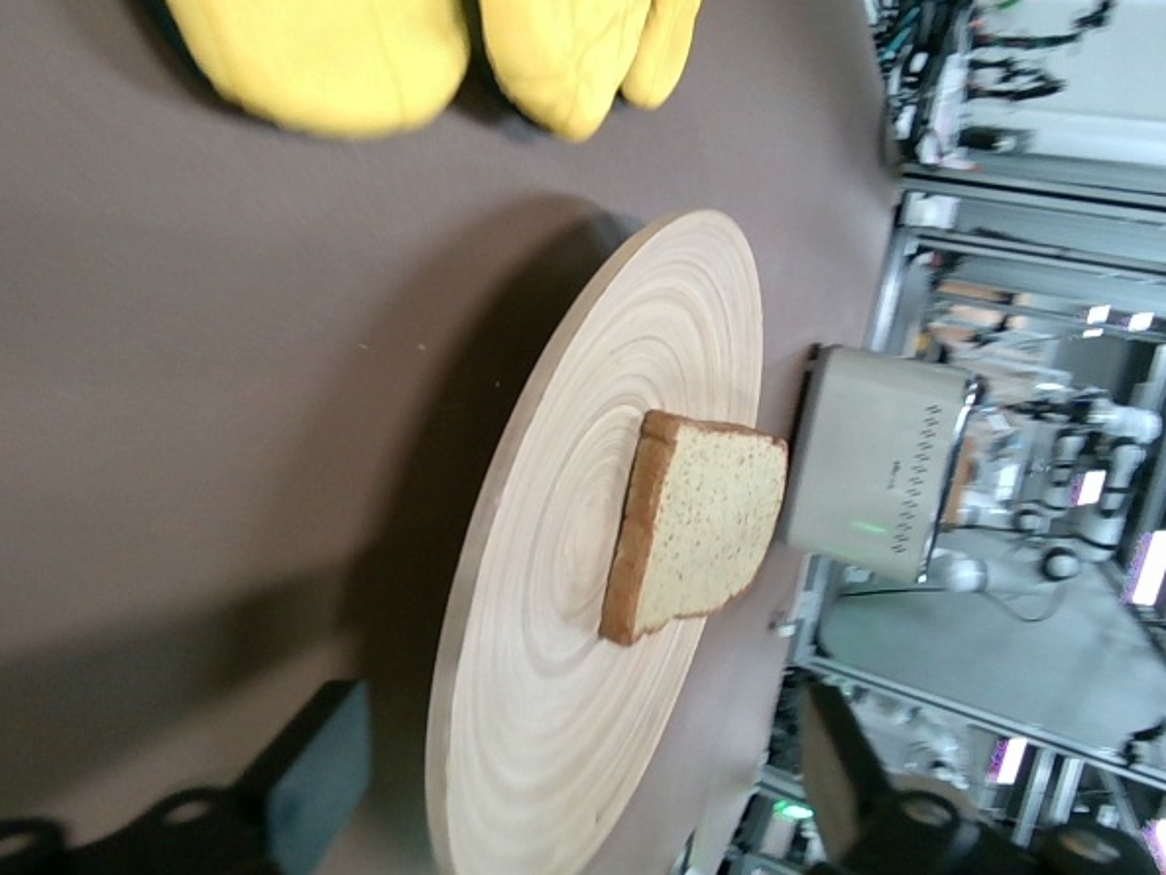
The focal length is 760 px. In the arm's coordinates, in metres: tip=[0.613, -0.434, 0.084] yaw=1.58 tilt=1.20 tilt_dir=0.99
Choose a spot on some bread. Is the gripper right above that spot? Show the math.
Bread: pixel (699, 524)
Where the gripper would land: (282, 576)
Error right in the image: about 0.192 m
Error up in the image: about -0.135 m (measured in the arm's xy plane; from this camera angle, the point appears above the landing spot)
Image right, in the arm's axes = (cos(yaw), sin(yaw)) = (cos(1.58), sin(1.58)) = (-0.009, 1.000)
Image up, in the arm's axes = (-sin(yaw), cos(yaw)) = (-1.000, -0.009)
Move = error right * image right + error up * image up = 0.192 * (-0.009, 1.000) + (-0.135) * (-1.000, -0.009) = (0.133, 0.193) m
New position = tip + move = (0.613, -0.434) + (0.133, 0.193) = (0.746, -0.241) m
Length of the move = sqrt(0.133^2 + 0.193^2) = 0.234 m
Lined up (within 0.02 m)? 0.234 >= 0.02, so no
